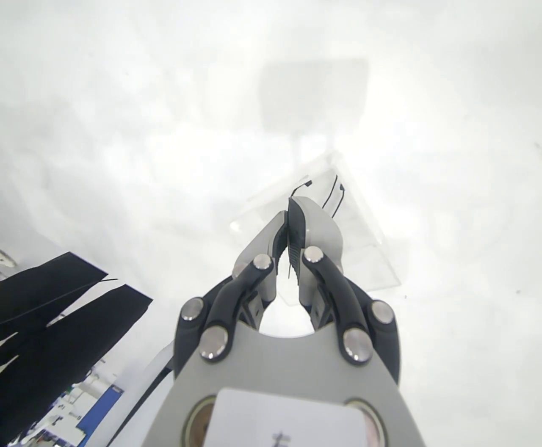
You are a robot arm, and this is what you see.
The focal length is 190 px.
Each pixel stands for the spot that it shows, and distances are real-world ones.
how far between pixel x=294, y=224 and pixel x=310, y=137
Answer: ~6.6 centimeters
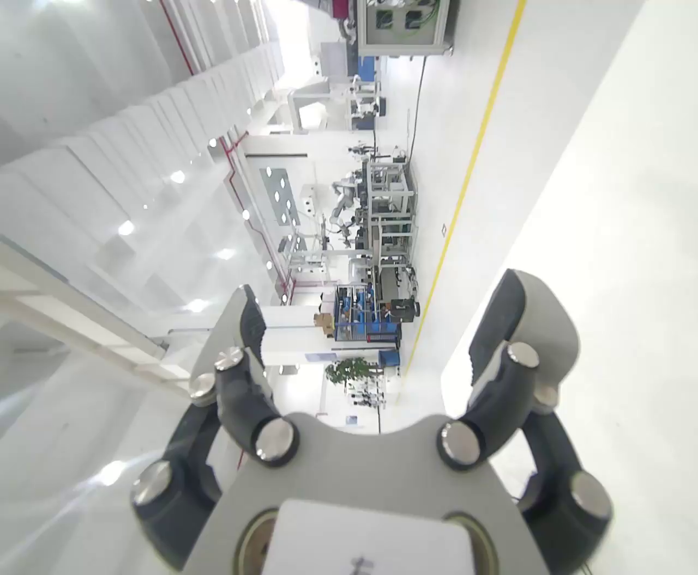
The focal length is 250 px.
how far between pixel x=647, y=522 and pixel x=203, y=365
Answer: ~39.6 centimeters
